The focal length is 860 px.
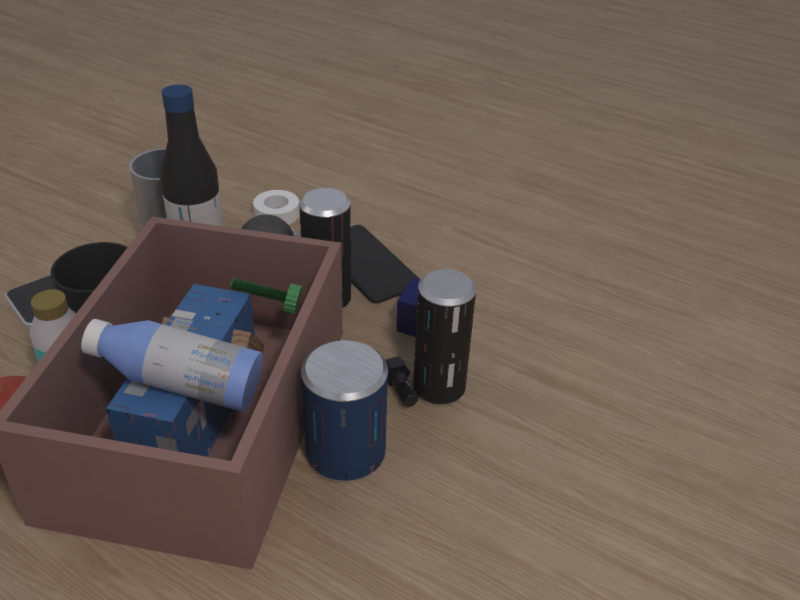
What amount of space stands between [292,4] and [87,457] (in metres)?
1.26

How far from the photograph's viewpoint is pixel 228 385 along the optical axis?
68.8 centimetres

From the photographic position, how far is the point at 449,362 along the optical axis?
0.81m

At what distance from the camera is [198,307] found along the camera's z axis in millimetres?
806

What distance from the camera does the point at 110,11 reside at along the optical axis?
1.64m

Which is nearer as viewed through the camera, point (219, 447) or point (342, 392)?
point (342, 392)

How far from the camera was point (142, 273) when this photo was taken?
0.86 m

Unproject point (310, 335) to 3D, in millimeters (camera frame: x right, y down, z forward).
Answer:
(-81, 32, 781)

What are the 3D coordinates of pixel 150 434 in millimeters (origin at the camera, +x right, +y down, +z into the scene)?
(-206, 111, 710)

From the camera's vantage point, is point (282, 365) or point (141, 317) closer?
point (282, 365)

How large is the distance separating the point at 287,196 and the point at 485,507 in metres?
0.52

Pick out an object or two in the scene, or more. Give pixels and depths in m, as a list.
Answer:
- can (344, 409): 0.709 m
- bottle (178, 361): 0.690 m

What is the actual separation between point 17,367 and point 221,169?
1.407ft

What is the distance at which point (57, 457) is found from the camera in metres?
0.66

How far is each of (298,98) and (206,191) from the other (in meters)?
0.51

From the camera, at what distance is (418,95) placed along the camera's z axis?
1393 millimetres

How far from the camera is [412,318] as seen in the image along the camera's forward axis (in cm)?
91.4
